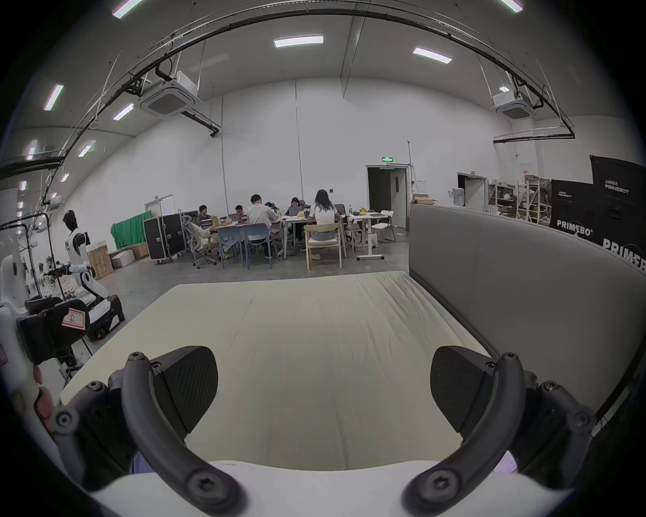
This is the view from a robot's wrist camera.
Operator: Tell me if point column 427, row 110 is farther away than point column 316, row 357. (Y/N)
Robot: Y.
Operator: Between point column 318, row 139 and point column 172, row 247, which is further from where the shot was taken?
Robot: point column 318, row 139
Operator: Which of point column 421, row 240 and point column 483, row 179 is at the front, depth-wise?
Robot: point column 421, row 240
Operator: Point column 236, row 193 closer than 800 centimetres to the lens? (Y/N)
Robot: Y.
